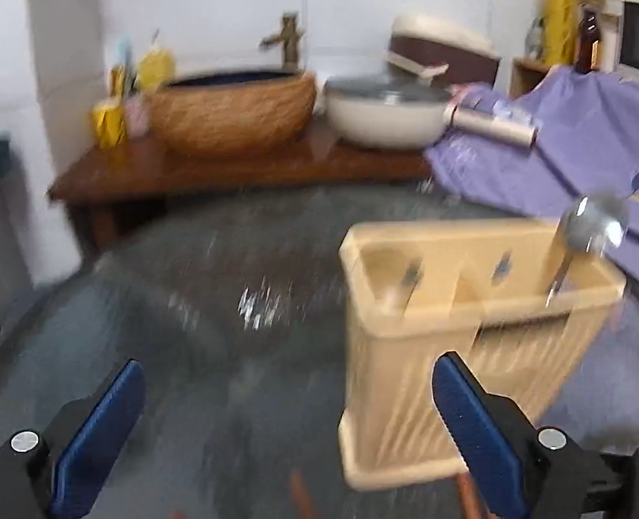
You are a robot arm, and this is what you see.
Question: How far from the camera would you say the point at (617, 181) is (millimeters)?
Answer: around 664 mm

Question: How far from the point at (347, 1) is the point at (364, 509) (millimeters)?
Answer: around 1165 mm

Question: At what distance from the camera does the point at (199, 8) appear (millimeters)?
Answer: around 922 mm

